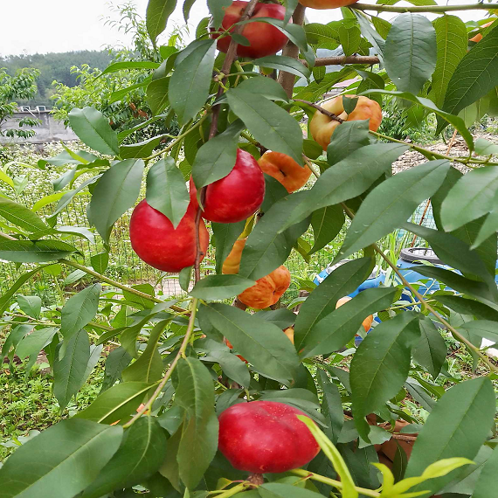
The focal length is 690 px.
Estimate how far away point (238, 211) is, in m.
0.55
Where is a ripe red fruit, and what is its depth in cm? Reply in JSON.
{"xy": [265, 437], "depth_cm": 49.1}
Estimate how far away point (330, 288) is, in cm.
55.7
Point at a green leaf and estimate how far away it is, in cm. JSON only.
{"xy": [196, 420], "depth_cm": 46.6}
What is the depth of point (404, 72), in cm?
59.5
